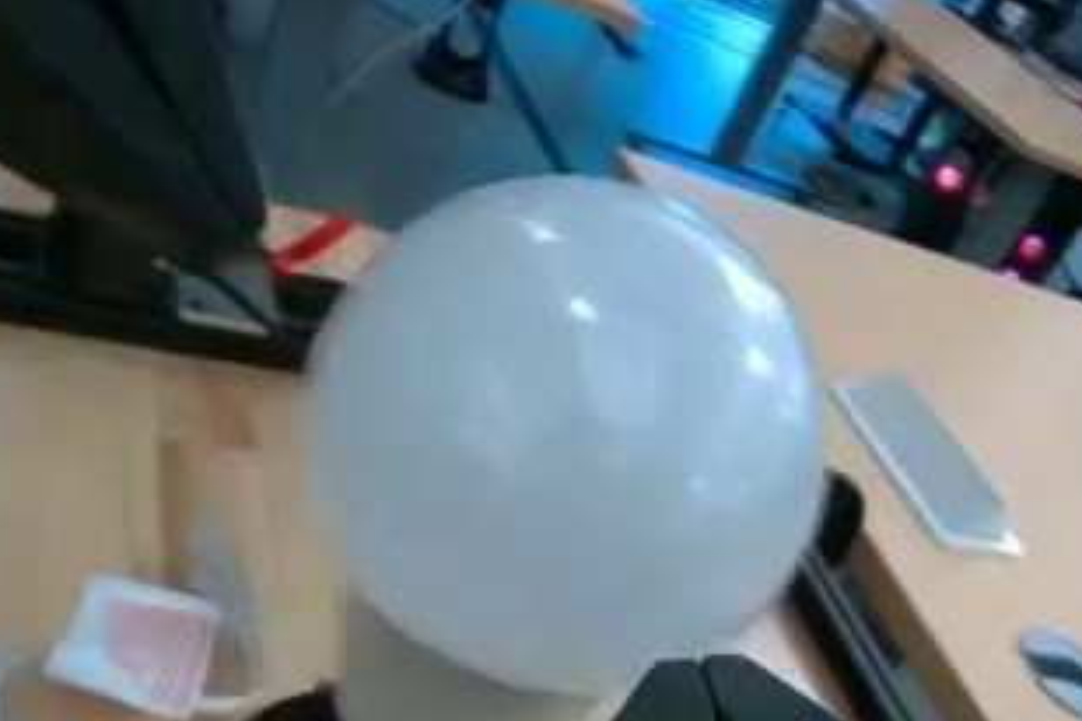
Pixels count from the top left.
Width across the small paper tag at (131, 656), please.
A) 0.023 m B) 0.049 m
B
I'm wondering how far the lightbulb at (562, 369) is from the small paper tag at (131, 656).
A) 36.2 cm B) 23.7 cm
A
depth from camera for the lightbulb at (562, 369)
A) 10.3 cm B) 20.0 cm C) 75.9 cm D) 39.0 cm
A
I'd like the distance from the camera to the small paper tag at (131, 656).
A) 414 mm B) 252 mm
A
